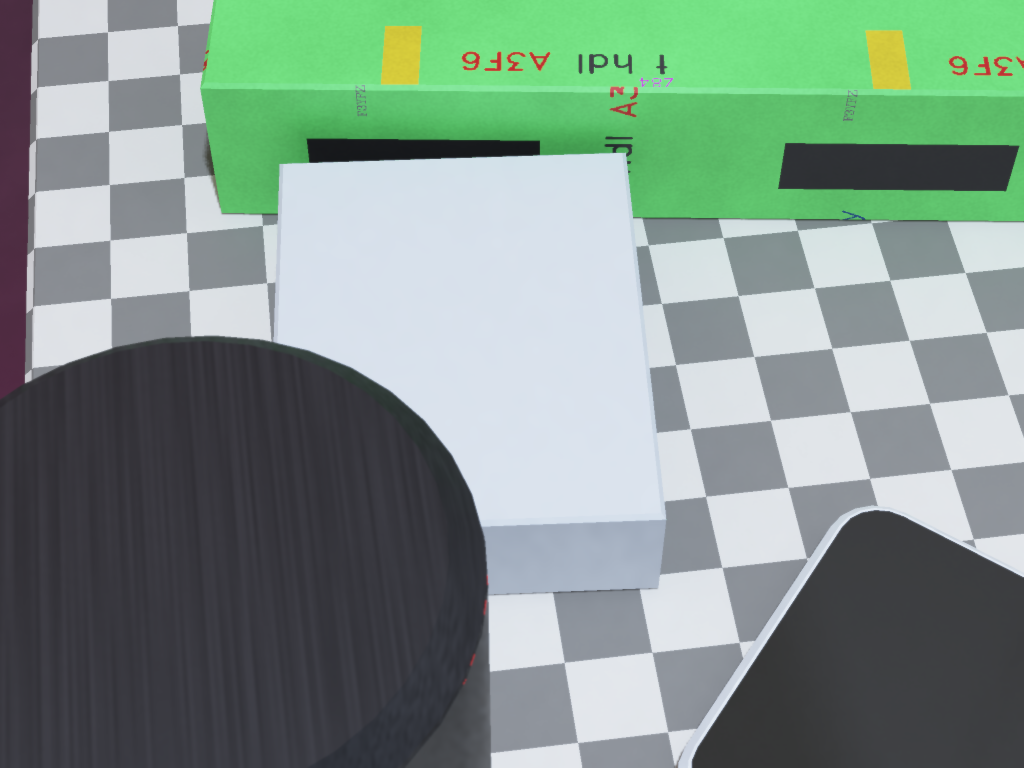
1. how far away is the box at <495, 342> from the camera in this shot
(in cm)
35.2cm.
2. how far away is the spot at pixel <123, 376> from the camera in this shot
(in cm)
22.4cm.
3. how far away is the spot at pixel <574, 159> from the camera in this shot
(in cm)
37.9cm.
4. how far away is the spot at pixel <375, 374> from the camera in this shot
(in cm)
34.8cm.
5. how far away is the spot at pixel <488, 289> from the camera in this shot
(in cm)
36.0cm.
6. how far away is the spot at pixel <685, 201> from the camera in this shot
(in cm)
39.7cm.
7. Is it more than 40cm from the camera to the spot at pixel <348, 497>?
No.
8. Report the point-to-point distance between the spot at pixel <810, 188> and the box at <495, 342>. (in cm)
8.1cm.
